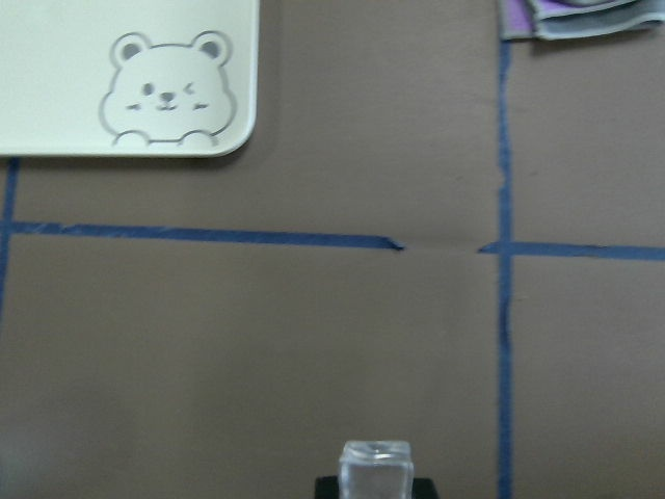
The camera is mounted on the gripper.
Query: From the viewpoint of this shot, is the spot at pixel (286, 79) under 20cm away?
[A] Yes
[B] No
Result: B
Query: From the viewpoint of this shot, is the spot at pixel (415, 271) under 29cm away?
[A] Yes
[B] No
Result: B
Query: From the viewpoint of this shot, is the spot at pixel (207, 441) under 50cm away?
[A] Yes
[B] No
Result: A
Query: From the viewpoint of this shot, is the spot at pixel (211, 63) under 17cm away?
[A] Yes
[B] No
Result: B
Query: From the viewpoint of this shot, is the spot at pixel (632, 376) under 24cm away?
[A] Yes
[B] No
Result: B
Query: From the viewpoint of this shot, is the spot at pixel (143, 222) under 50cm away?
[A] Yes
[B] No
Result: A
